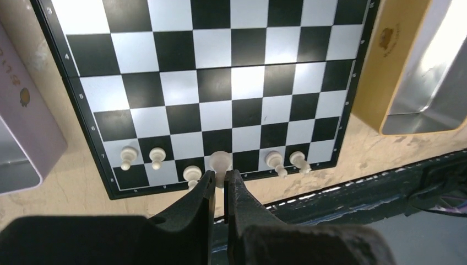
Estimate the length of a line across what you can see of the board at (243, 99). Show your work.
Real size: about 27.6 cm
Endpoints: (71, 99), (352, 99)
Size in pixels = 352 - 71 = 281 px
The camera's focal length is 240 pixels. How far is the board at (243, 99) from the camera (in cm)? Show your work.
Distance = focal length * real size / size in pixels = 240 * 27.6 / 281 = 23.6 cm
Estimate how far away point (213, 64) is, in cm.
20.9
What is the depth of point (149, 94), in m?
0.212
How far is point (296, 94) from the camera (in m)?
0.243
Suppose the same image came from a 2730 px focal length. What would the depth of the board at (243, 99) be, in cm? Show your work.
Distance = focal length * real size / size in pixels = 2730 * 27.6 / 281 = 268.1 cm
